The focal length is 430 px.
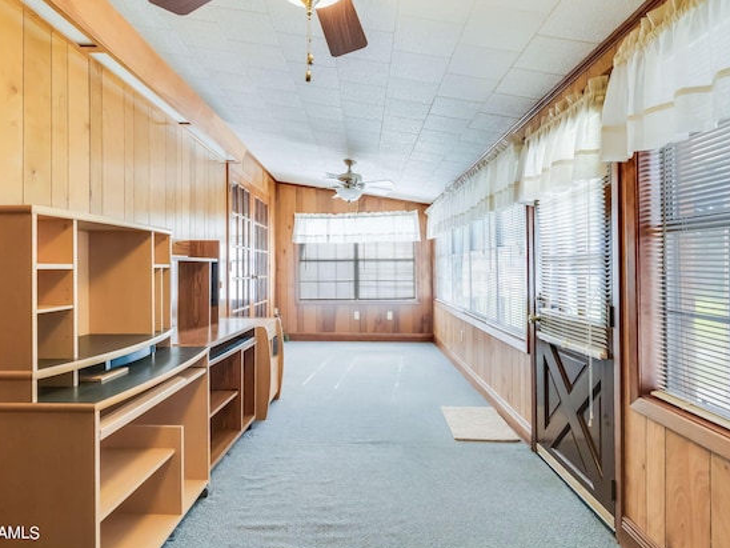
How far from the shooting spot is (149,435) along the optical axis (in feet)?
6.55

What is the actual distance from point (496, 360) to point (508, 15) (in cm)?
279

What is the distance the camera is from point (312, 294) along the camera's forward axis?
7.31 metres

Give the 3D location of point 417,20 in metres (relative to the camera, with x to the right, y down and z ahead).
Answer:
(0.24, -1.16, 1.96)

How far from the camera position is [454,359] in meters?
5.43

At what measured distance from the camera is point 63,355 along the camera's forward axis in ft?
5.04

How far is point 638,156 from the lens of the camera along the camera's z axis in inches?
73.3

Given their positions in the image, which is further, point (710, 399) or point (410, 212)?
point (410, 212)

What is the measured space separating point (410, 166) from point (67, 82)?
11.0 ft

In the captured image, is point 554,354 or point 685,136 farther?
point 554,354

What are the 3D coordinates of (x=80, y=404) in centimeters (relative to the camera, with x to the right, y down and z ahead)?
(-92, 42, 134)

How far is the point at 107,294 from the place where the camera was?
2.11 meters

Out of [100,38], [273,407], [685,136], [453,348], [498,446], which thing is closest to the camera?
[685,136]

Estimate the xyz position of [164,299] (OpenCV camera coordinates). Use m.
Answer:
(-1.16, 0.15, 2.40)

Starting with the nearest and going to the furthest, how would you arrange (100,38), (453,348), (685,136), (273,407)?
1. (685,136)
2. (100,38)
3. (273,407)
4. (453,348)

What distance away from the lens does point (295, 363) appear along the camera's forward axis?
5.49 meters

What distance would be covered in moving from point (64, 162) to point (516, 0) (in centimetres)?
213

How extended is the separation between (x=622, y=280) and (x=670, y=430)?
63 centimetres

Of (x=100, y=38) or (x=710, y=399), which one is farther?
(x=100, y=38)

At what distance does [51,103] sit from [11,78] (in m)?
0.24

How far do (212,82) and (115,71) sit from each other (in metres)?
0.93

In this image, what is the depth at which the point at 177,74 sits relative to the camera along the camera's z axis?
305 centimetres

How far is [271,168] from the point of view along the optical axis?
618cm
